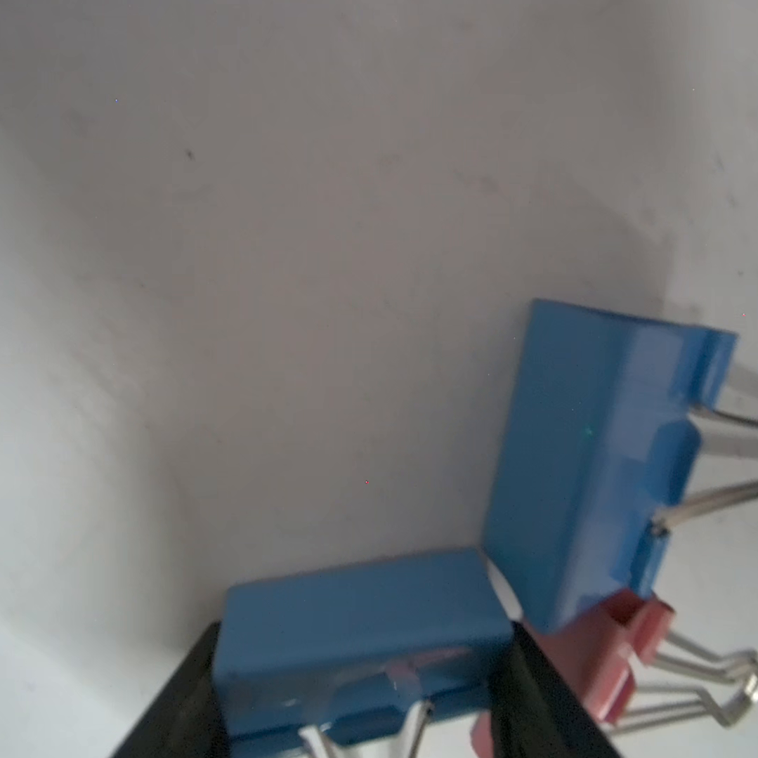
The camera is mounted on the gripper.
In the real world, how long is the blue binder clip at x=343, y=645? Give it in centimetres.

I'd guess 5.2 centimetres.

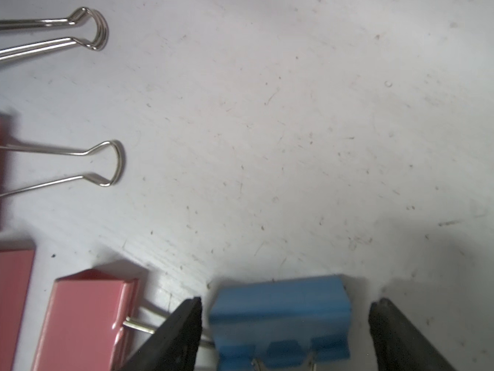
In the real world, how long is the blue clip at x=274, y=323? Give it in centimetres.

I'd guess 5.1 centimetres.

